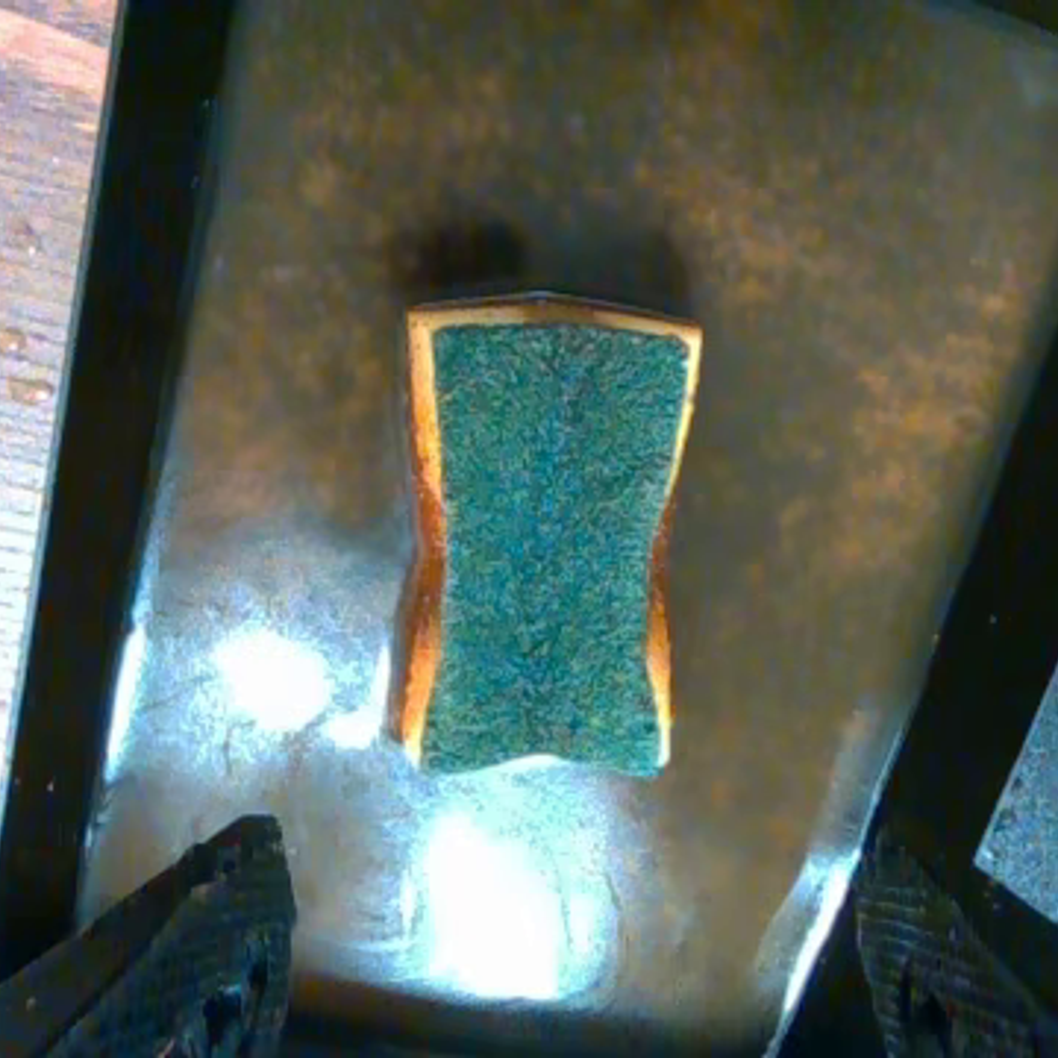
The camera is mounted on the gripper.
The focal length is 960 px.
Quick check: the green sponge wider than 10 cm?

No

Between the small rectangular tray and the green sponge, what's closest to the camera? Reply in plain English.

The green sponge, I think.

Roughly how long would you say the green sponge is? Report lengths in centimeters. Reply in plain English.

It measures roughly 8.6 cm.

